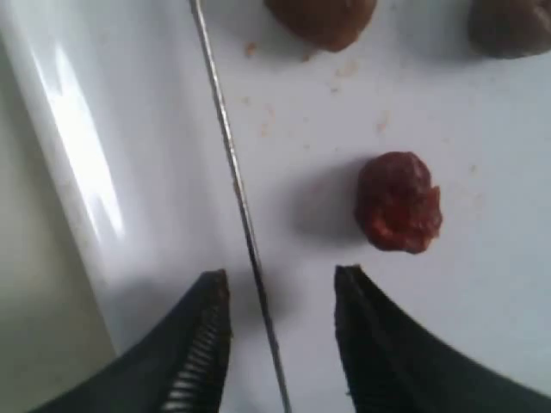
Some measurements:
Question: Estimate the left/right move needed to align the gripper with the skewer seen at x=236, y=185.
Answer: 1.3 cm to the left.

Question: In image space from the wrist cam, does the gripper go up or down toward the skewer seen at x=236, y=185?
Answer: Up.

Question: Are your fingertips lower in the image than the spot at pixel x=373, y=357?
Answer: No.

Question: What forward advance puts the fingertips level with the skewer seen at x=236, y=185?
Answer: 2.1 cm.

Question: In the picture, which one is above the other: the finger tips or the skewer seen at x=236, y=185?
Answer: The skewer seen at x=236, y=185.

